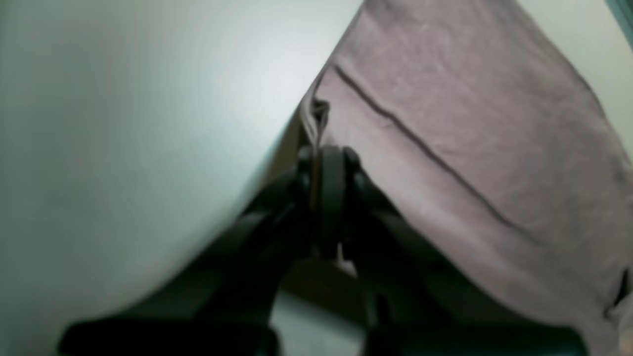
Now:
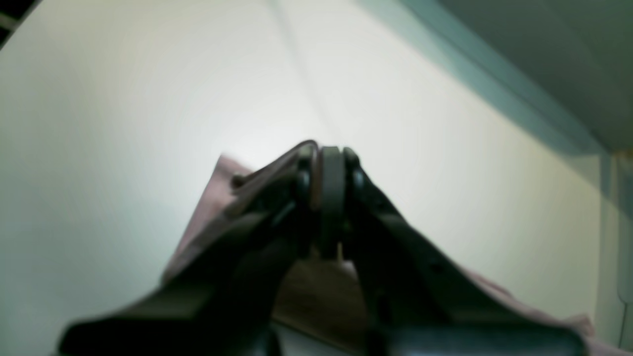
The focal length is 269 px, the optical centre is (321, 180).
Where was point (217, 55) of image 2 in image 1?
out of view
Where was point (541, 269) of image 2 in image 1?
out of view
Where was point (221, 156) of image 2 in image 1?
out of view
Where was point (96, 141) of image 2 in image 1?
out of view
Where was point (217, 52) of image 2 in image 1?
out of view
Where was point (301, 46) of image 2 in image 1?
out of view
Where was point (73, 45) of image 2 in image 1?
out of view
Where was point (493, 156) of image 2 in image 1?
[626, 56]
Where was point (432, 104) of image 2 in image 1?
out of view
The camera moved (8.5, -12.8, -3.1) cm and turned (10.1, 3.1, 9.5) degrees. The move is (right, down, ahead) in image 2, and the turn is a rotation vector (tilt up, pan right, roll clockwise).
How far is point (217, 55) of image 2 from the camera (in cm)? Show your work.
In image 1: out of view, so can't triangulate
Estimated depth ≈ 30.7 cm
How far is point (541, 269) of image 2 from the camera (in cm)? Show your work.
In image 1: out of view, so can't triangulate
Estimated depth ≈ 40.0 cm
